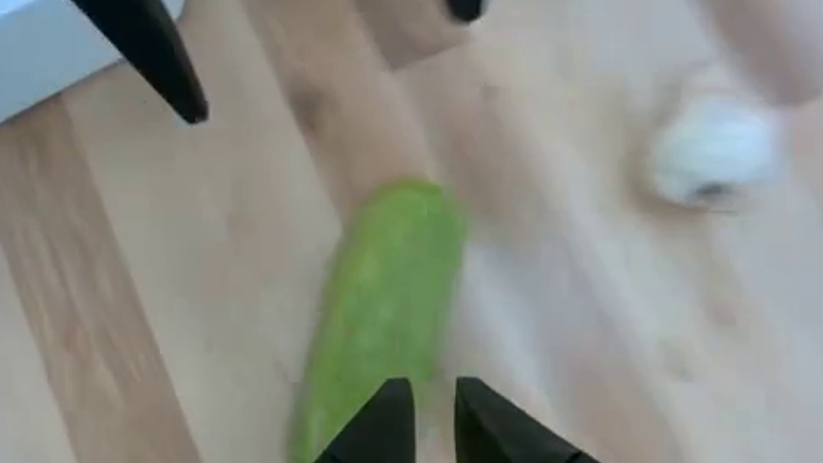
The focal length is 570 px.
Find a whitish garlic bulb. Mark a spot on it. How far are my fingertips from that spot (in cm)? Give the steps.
Where the fingertips would meet: pixel (434, 405), depth ≈ 10.9 cm
Whitish garlic bulb: pixel (716, 148), depth ≈ 19.1 cm
Ahead = object depth − fingertip depth = 19.1 − 10.9 = 8.2 cm
Right of the fingertips ≈ 10.4 cm
Down from the fingertips ≈ -7.3 cm
Total distance = √(ahead² + right² + down²) = √(8.2² + 10.4² + (-7.3)²) = 15.1 cm
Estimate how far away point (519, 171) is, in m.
0.231
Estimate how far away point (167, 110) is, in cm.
24.3
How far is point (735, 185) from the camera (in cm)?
19.8
